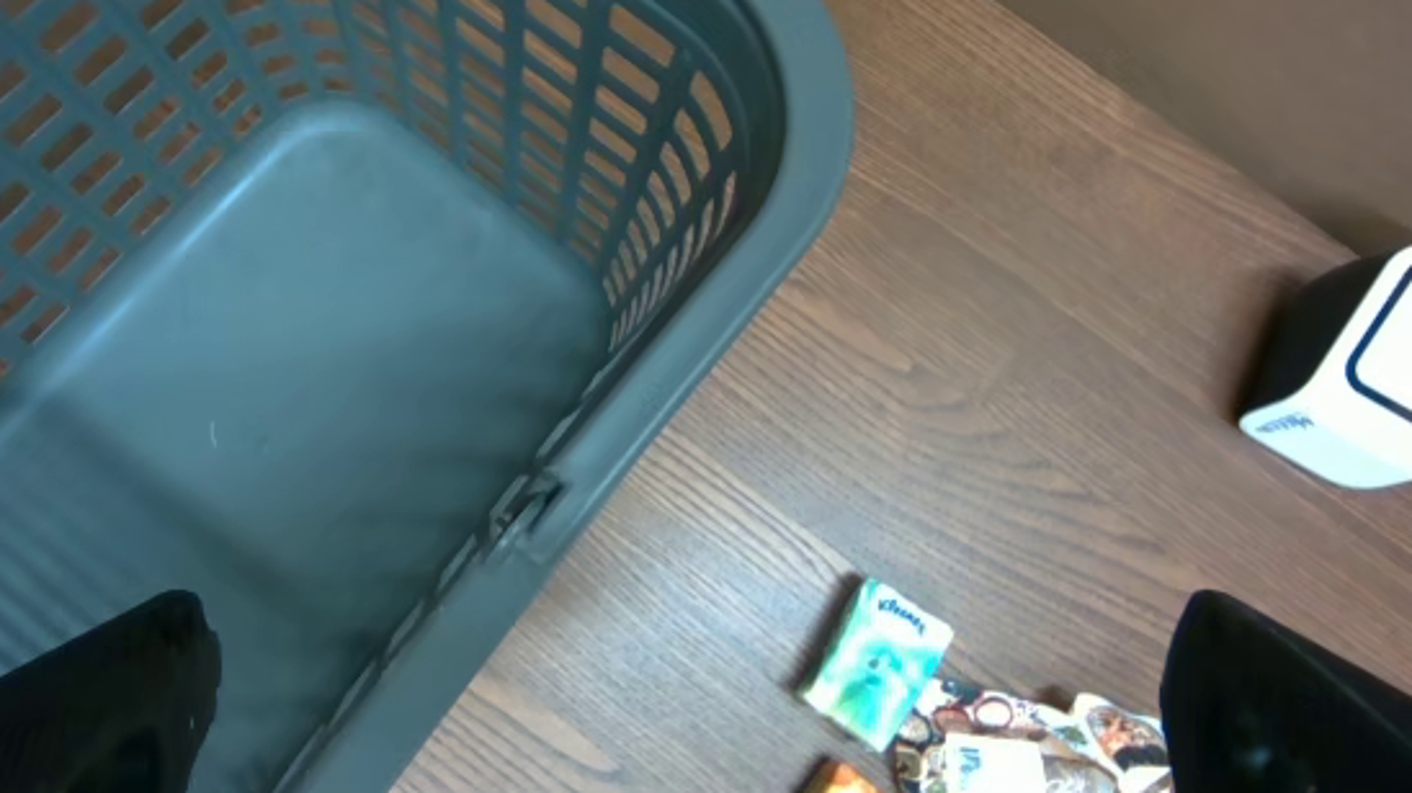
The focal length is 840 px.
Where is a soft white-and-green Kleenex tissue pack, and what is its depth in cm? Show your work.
Pixel: (882, 660)
Edges: (839, 723), (913, 605)
Size in the image = sqrt((913 - 839)^2 + (723 - 605)^2) = 139 px
Physical size ≈ 7.4 cm
Depth = focal length * physical size / size in the image = 840 * 7.4 / 139 = 44.7 cm
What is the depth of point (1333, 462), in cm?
49.4
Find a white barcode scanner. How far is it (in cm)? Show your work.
Pixel: (1356, 387)
Edges: (1351, 263), (1351, 487)
Size in the image = 487 - 263 = 224 px
Physical size ≈ 13.4 cm
Depth = focal length * physical size / size in the image = 840 * 13.4 / 224 = 50.2 cm
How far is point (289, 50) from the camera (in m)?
0.420
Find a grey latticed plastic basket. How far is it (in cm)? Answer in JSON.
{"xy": [325, 176], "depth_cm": 46.5}
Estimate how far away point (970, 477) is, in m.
0.497
